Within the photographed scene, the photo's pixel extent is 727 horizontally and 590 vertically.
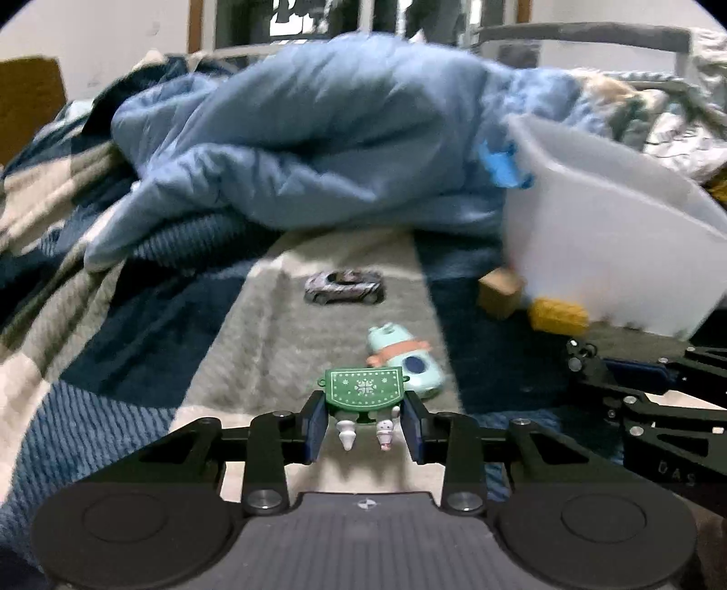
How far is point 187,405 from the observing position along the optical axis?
0.565ft

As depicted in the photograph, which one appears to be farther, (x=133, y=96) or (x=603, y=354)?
(x=133, y=96)

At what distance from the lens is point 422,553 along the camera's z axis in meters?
0.05

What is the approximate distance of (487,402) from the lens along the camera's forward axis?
19.4 cm

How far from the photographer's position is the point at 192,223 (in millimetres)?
277

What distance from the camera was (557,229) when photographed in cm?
21.2

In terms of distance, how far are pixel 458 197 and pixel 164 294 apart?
0.974ft

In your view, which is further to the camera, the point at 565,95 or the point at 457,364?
the point at 565,95

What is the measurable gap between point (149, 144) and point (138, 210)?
0.633 feet

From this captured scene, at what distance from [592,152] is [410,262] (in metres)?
0.25

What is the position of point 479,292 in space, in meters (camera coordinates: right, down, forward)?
(0.094, -0.026, 0.266)

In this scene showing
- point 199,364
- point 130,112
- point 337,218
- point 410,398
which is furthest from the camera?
point 130,112

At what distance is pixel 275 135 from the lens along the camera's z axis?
277mm

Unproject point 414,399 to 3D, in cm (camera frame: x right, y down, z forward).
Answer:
(2.0, 3.1, 13.5)

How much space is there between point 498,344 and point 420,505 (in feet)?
0.65

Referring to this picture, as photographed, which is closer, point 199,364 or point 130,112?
point 199,364

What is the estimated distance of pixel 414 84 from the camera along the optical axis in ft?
0.77

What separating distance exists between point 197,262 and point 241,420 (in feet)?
0.58

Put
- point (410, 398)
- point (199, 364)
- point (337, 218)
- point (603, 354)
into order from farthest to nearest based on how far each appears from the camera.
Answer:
point (337, 218), point (603, 354), point (199, 364), point (410, 398)

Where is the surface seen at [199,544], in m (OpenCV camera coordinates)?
(-0.028, 0.037, 0.044)

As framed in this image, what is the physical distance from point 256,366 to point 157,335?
0.295 ft

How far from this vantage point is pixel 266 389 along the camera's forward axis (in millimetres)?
192

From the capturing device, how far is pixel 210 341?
0.22m
